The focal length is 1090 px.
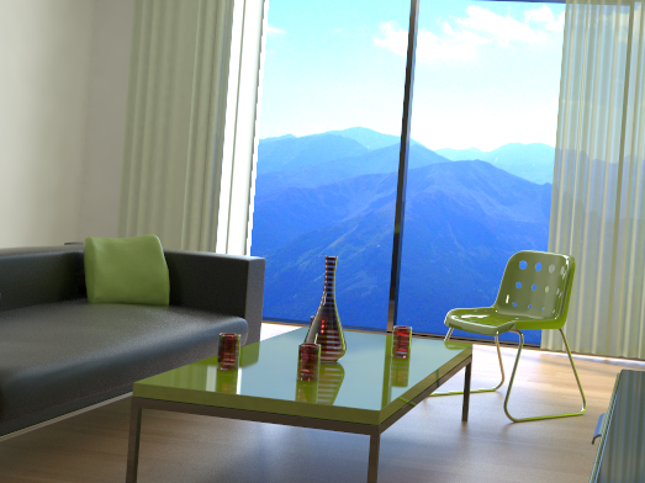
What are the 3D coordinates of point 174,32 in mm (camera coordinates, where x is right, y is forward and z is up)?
(-1062, 7984, 1511)

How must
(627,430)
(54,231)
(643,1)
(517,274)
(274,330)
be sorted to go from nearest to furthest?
(627,430) → (517,274) → (643,1) → (274,330) → (54,231)

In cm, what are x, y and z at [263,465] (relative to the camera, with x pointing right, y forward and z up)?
(-21, 399, -80)

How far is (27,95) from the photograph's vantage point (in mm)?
7580

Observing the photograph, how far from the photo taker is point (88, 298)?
535 centimetres

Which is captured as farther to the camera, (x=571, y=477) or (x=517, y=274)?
(x=517, y=274)

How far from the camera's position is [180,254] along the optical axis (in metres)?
5.58

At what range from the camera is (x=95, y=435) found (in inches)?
170

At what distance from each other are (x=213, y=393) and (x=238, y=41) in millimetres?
4758

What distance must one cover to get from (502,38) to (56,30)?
7.08 meters

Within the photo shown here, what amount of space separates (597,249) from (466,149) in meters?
6.64

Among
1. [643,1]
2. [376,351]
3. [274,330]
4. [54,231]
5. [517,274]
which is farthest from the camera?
[54,231]

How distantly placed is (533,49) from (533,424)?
923 centimetres

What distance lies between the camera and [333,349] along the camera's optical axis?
4136 mm

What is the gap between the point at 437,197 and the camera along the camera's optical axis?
541 inches

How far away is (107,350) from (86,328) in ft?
1.32

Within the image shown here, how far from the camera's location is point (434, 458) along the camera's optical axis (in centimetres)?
420

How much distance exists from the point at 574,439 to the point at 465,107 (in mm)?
9354

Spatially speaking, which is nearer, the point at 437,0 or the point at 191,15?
the point at 191,15

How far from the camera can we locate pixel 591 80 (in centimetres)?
710

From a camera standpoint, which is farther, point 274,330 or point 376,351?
point 274,330

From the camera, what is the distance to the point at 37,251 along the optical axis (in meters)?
5.13

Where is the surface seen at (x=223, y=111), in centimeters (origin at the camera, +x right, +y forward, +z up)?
(-70, 785, 93)
